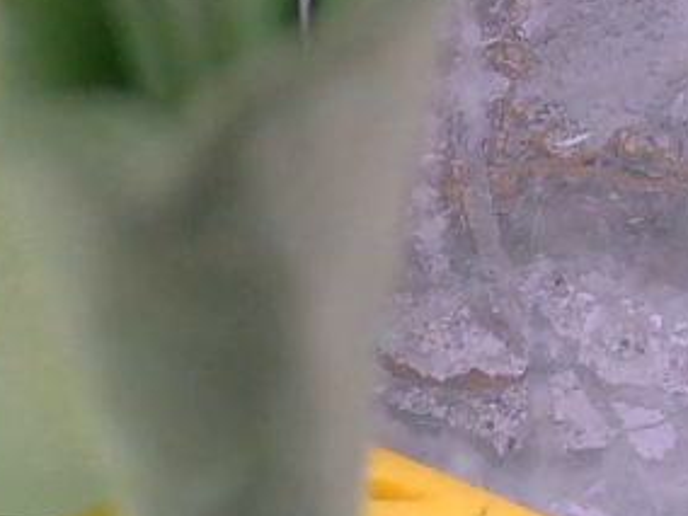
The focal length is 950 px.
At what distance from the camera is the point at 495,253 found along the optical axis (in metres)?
0.254

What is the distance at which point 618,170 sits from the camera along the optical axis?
256 millimetres

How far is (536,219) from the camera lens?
255mm

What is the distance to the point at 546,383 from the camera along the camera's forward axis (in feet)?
0.825

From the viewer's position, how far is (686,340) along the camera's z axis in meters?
0.253

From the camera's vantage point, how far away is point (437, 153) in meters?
0.255

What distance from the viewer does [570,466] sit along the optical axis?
25.0 centimetres

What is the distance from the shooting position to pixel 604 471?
250 millimetres
